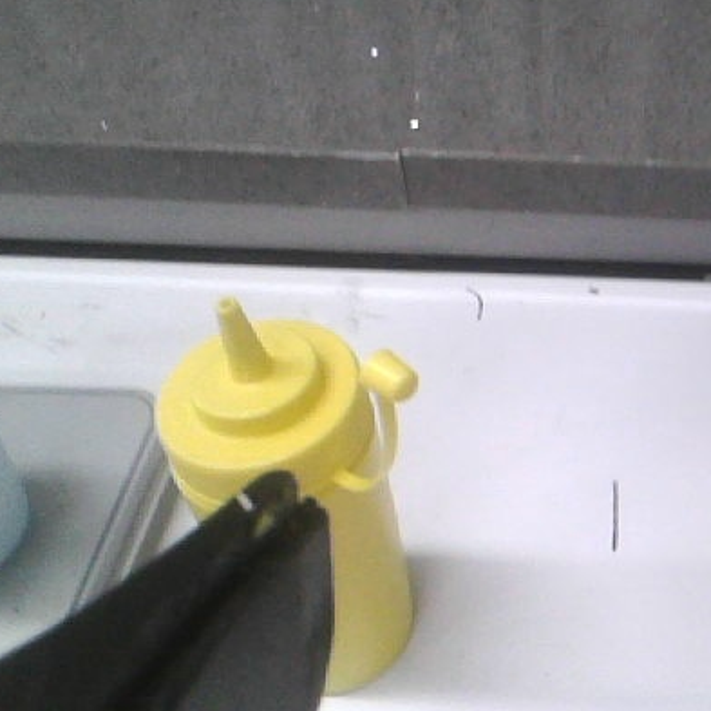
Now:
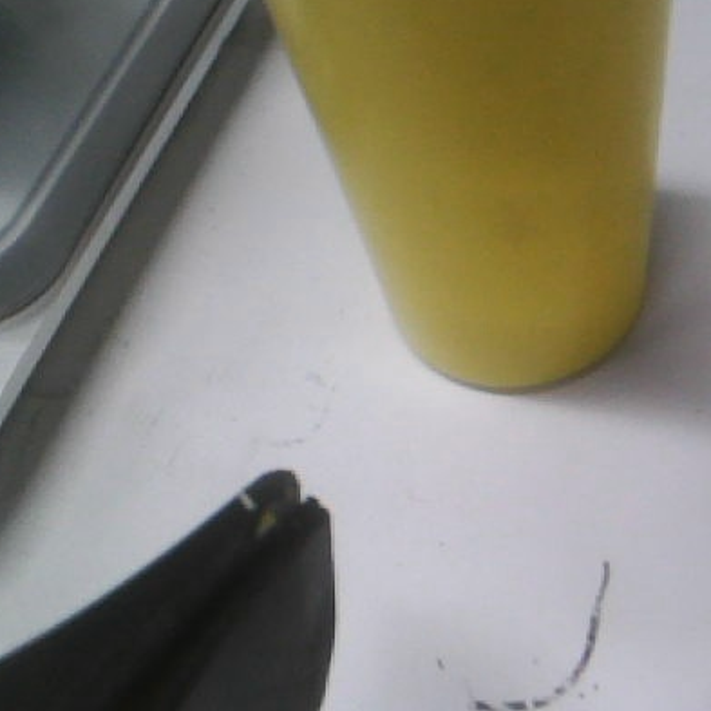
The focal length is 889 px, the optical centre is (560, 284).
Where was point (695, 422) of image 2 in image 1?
[439, 700]
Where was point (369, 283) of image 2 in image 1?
hidden
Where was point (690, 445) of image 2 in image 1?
out of view
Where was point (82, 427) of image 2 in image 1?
out of view
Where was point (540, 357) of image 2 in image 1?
[349, 678]
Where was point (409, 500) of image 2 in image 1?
out of view
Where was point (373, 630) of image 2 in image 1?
out of view
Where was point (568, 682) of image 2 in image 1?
out of view
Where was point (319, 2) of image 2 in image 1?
hidden
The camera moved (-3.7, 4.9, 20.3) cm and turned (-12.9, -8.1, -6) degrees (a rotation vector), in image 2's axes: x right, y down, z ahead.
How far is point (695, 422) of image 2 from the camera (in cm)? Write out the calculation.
Match in image 1: (439, 700)
Lens distortion: small
Without the rotation = (439, 700) rotated by (12.9, 8.1, 6) degrees = (541, 466)
Parallax in x = 541 − 695 = -154 px
Pixels from centre = 541 − 560 = -19 px
Depth = (focal length × move right − pixels from centre × move ahead) ÷ parallax = (889 × (-3.7) − (-19) × 20.3) ÷ (-154) = (-3289.3 − (-385.7)) ÷ (-154) = -2903.6 ÷ (-154) = 18.9 cm
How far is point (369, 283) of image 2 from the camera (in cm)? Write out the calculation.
Match in image 1: hidden, so can't triangulate
Estimated depth ≈ 21.8 cm
